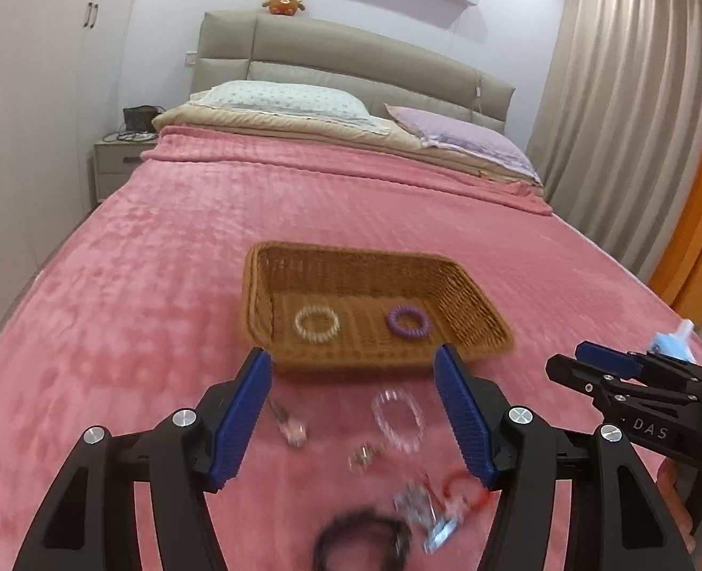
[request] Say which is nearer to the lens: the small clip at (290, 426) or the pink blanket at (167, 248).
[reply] The small clip.
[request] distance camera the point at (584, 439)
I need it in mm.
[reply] 73 millimeters.
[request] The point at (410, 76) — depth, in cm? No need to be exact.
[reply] 152 centimeters.
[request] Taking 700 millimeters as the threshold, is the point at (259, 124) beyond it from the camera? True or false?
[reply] True.
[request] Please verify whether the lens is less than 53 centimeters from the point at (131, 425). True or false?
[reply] True.
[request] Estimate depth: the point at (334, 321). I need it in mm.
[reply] 366 millimeters.
